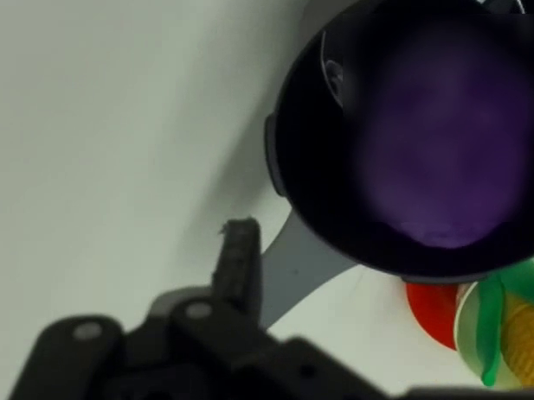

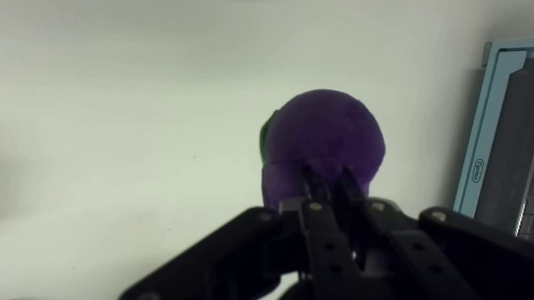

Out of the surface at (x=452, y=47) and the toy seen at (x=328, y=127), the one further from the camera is the surface at (x=452, y=47).
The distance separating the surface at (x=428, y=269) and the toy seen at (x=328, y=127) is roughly 8.7 cm.
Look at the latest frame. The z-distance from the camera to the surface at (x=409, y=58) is 39.0 cm.
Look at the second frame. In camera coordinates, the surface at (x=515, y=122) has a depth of 36.3 cm.
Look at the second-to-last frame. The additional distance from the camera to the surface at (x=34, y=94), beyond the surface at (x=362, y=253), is 7.4 cm.
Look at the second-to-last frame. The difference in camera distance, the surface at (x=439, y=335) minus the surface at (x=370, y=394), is 21.1 cm.
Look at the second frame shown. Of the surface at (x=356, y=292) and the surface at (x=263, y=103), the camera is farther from the surface at (x=263, y=103).
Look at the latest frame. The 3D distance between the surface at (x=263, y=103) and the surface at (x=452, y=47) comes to 22.0 cm.
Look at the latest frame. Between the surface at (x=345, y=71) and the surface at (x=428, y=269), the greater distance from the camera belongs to the surface at (x=345, y=71).
